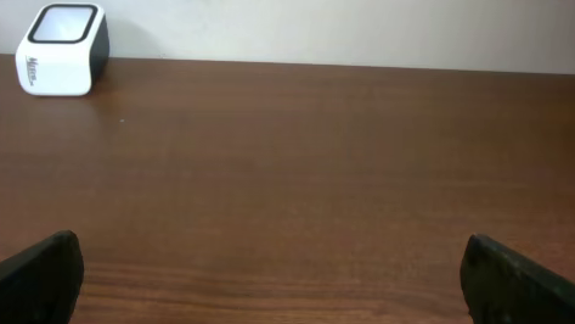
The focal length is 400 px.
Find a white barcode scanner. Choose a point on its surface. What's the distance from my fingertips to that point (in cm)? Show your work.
Where the fingertips would meet: at (269, 253), depth ≈ 9.5 cm
White barcode scanner: at (61, 55), depth ≈ 48.4 cm
Forward = object depth - fingertip depth = 48.4 - 9.5 = 38.9 cm
Right of the fingertips ≈ -25.7 cm
Down from the fingertips ≈ -10.0 cm
Distance = √(forward² + right² + down²) = √(38.9² + (-25.7)² + (-10.0)²) = 47.7 cm
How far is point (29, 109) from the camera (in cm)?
48.0
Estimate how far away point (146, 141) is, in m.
0.429
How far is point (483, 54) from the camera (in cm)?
63.9
